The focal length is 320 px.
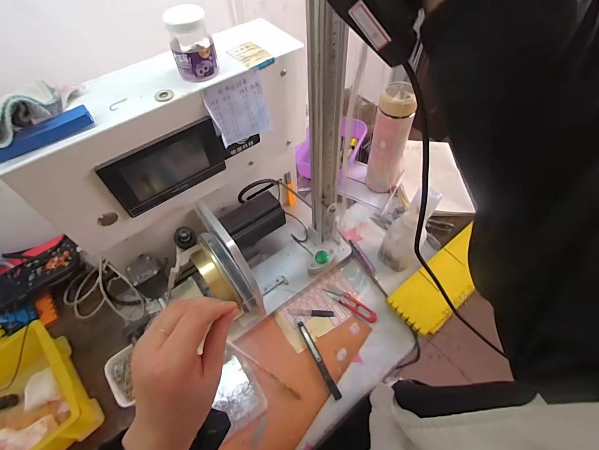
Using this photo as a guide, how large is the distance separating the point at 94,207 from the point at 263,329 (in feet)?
1.013

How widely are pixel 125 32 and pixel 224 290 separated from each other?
464mm

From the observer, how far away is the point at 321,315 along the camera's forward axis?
547mm

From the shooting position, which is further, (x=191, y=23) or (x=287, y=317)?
(x=287, y=317)

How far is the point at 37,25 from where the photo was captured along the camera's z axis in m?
0.466

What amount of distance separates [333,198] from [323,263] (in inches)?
4.77

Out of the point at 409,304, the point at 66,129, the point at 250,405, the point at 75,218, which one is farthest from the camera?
the point at 409,304

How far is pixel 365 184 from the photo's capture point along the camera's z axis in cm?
71.7

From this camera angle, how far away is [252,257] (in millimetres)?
597

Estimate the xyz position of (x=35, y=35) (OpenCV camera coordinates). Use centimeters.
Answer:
(-38.6, -27.8, 46.8)

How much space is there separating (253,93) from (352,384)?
438 millimetres

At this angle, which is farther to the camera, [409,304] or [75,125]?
[409,304]

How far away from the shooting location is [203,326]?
259 millimetres

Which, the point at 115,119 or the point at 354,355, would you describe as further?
the point at 354,355

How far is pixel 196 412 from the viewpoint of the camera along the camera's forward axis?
269 mm

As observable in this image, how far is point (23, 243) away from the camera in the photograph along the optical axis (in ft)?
2.016

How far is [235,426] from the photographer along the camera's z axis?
17.97 inches

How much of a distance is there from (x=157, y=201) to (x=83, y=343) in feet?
1.098

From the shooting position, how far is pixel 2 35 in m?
0.444

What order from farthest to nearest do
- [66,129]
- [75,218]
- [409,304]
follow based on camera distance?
[409,304]
[75,218]
[66,129]

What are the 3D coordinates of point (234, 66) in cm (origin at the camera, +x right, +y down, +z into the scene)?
(-7.6, -18.5, 37.4)

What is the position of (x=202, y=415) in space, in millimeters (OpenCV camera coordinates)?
(-84, 165, 278)

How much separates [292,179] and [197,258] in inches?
10.99
